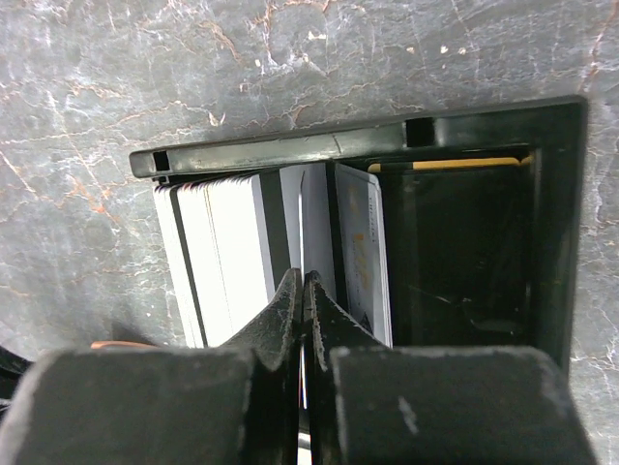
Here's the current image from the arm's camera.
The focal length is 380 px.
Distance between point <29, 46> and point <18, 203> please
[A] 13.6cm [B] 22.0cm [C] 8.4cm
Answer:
[A] 13.6cm
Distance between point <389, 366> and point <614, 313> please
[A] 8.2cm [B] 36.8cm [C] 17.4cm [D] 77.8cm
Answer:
[C] 17.4cm
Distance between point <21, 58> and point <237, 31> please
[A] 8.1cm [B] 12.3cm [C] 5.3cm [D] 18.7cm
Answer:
[D] 18.7cm
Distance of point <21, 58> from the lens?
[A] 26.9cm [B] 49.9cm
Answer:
[A] 26.9cm
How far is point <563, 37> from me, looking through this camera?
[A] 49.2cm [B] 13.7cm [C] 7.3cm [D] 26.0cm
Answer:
[B] 13.7cm
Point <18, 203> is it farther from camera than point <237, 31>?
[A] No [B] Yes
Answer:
[B] Yes
